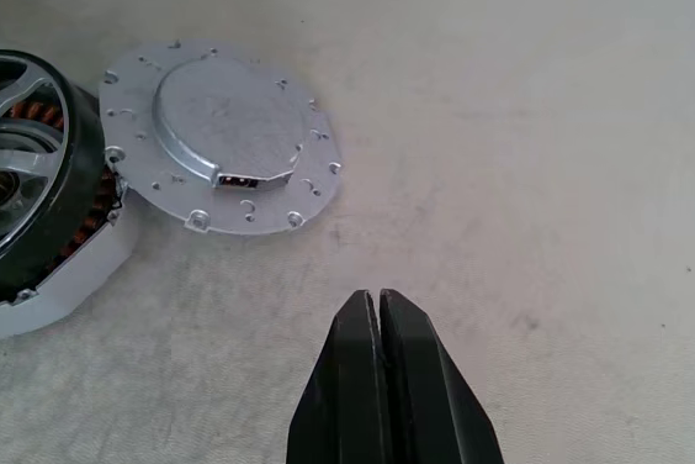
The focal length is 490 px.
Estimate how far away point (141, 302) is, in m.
0.17
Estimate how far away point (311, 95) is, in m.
0.22
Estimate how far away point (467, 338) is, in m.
0.18
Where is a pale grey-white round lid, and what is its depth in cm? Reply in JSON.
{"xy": [215, 133], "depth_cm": 17.6}
